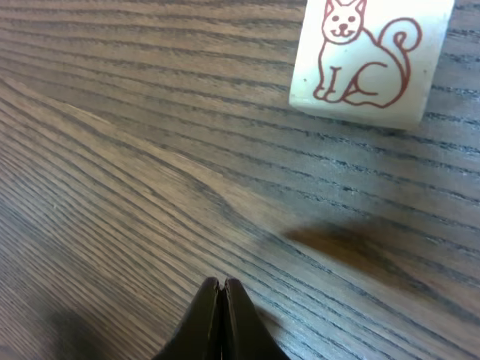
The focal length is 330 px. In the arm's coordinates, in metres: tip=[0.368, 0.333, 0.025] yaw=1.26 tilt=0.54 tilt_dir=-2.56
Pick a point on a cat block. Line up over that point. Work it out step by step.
Cat block: pixel (370, 43)
Where the gripper would land: (255, 262)
Error right in the image ≈ 0.037 m
Error up in the image ≈ 0.067 m
Image right, in the arm's axes = (cos(yaw), sin(yaw)) = (cos(1.26), sin(1.26)) = (0.306, 0.952)
Image up, in the arm's axes = (-sin(yaw), cos(yaw)) = (-0.952, 0.306)
Move = error right * image right + error up * image up = 0.037 * (0.306, 0.952) + 0.067 * (-0.952, 0.306) = (-0.052, 0.056) m
New position = tip + move = (0.368, 0.333) + (-0.052, 0.056) = (0.316, 0.389) m
Length of the move = sqrt((-0.052)^2 + 0.056^2) = 0.076 m
Already lined up (within 0.02 m)? 0.076 >= 0.02, so no
